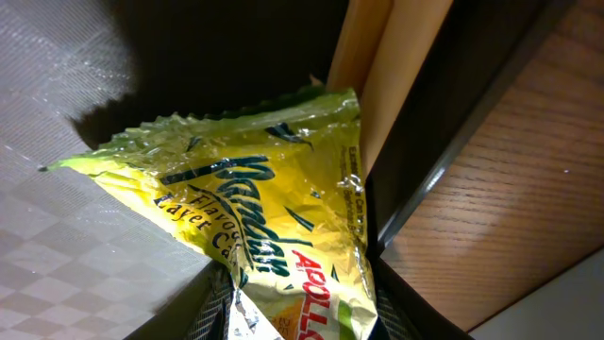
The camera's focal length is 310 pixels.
Q1. Quick one: depth of the spot at pixel column 40, row 183, in centimeters? Digits only.
A1. 7.2

Q2. What distance separates the spot at pixel column 275, row 95 from the camera, in centimeters? Digits only.
A2. 6.7

Q3. What's the range from the camera to the spot at pixel column 166, row 206, in centimeters? Digits only.
A3. 7.2

Q4. For this image, determine the depth of the spot at pixel column 343, row 116. Report lengths in centimeters. Digits only.
A4. 6.7

Q5. Depth to the spot at pixel column 360, row 281, please. Report lengths in centimeters. Digits only.
A5. 8.0

Q6. Camera distance of the spot at pixel column 391, row 307, in centimeters? Digits only.
A6. 7.4

